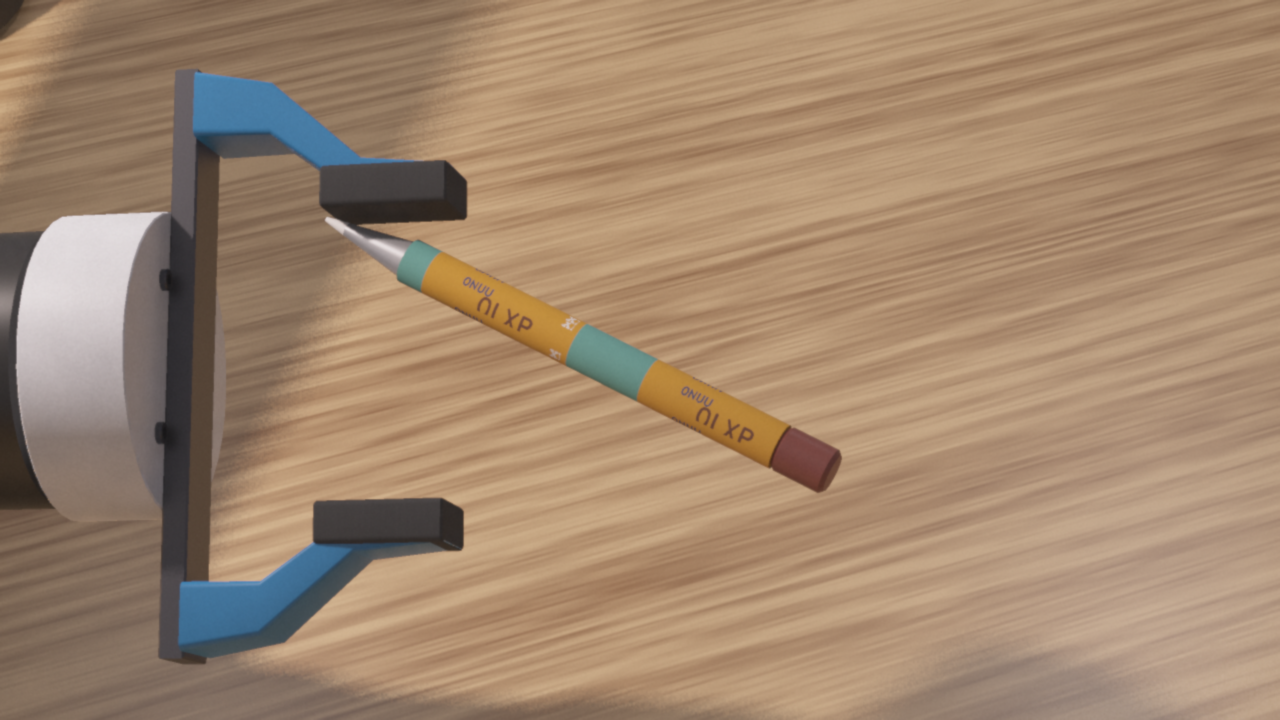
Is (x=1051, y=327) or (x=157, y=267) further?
(x=1051, y=327)

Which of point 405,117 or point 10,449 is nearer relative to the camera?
point 10,449

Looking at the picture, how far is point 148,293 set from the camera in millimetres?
651

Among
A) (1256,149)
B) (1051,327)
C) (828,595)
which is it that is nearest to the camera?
(828,595)

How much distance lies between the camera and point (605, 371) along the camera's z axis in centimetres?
64.5

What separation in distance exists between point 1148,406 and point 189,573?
31.6cm

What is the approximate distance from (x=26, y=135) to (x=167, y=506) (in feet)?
1.149

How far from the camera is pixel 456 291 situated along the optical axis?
2.146ft

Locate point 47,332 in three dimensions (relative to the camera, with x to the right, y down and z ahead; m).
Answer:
(-0.126, -0.006, 0.639)

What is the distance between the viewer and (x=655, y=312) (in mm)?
893

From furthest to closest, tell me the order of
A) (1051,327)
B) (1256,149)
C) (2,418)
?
1. (1256,149)
2. (1051,327)
3. (2,418)

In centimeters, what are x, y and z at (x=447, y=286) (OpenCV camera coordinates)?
(-4.2, -1.6, 65.5)

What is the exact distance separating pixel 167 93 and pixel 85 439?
37.1 cm

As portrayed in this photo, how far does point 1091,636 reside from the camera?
2.548ft

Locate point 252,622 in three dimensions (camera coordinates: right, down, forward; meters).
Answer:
(-0.083, 0.056, 0.644)

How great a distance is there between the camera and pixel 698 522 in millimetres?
815

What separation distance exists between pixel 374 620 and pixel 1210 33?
1.289 ft

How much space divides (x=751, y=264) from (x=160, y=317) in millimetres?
290

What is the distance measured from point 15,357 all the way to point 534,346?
0.111 meters

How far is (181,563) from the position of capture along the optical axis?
65.1cm

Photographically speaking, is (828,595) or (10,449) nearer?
(10,449)

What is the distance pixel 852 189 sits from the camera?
0.944 metres

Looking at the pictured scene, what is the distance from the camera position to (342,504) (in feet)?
2.116
